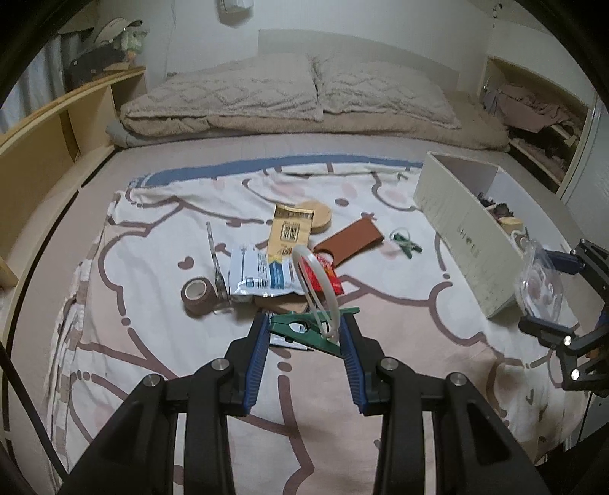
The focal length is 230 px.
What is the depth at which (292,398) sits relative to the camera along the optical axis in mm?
199

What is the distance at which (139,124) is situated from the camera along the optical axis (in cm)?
49.5

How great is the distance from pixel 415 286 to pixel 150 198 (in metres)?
0.466

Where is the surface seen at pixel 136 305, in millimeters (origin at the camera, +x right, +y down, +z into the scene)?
(-213, 57, 232)

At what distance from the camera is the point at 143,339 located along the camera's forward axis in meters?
0.208

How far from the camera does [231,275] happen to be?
238mm

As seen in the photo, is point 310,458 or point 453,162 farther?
point 453,162

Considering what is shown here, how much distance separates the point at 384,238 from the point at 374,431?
10.32 inches

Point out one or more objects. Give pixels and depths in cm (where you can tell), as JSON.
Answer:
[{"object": "patterned blanket", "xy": [152, 305], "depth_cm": 23.9}, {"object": "clear stick", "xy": [217, 267]}, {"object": "yellow packet", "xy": [291, 232], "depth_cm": 29.4}, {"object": "brown sleeve", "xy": [350, 242], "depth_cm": 32.6}, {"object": "green clip", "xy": [305, 328], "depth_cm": 11.8}, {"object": "tape roll", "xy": [198, 295], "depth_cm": 24.1}]

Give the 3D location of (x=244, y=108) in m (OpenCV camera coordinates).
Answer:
(-0.188, -0.464, 0.581)

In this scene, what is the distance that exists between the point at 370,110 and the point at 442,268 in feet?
2.084

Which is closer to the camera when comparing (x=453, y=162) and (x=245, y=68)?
(x=453, y=162)

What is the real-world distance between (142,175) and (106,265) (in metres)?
0.304

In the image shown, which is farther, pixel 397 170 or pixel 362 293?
pixel 397 170

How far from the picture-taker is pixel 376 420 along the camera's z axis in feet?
0.604

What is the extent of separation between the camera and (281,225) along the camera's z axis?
0.295 m

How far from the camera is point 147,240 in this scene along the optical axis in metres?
0.299

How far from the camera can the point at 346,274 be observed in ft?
0.995
